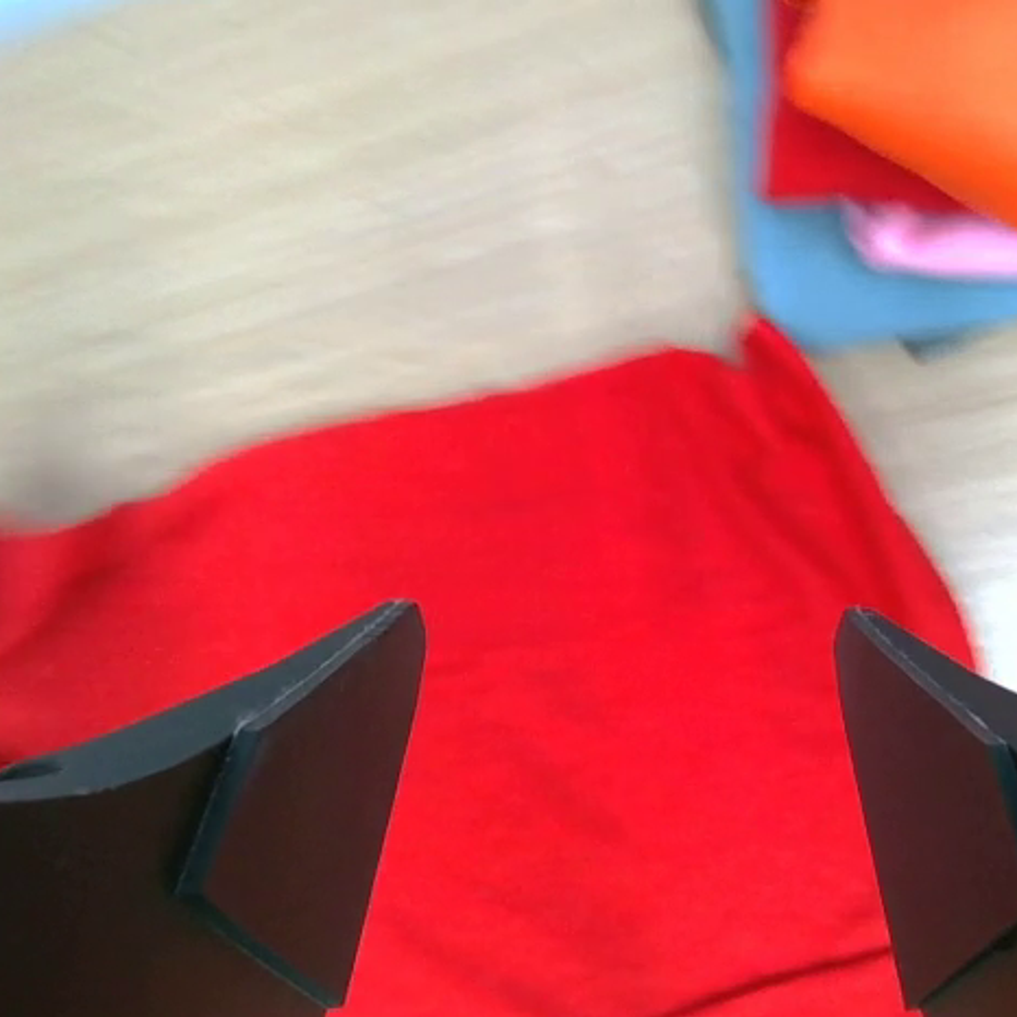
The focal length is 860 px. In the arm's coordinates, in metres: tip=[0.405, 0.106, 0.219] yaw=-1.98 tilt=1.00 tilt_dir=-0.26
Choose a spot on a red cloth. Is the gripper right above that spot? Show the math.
Red cloth: pixel (631, 546)
Spot straight below the gripper: (738, 623)
Gap right in the image ≈ -0.043 m
Gap up in the image ≈ 0.031 m
Image right, in the arm's axes = (cos(yaw), sin(yaw)) = (cos(-1.98), sin(-1.98)) = (-0.398, -0.917)
Image up, in the arm's axes = (-sin(yaw), cos(yaw)) = (0.917, -0.398)
Move = gap right × image right + gap up × image up = -0.043 × (-0.398, -0.917) + 0.031 × (0.917, -0.398) = (0.046, 0.027) m
Target = tip + move = (0.405, 0.106) + (0.046, 0.027) = (0.451, 0.133) m
Distance to move = √(0.046² + 0.027²) = 0.053 m
Lined up (within 0.02 m)? 0.053 ≥ 0.02, so no
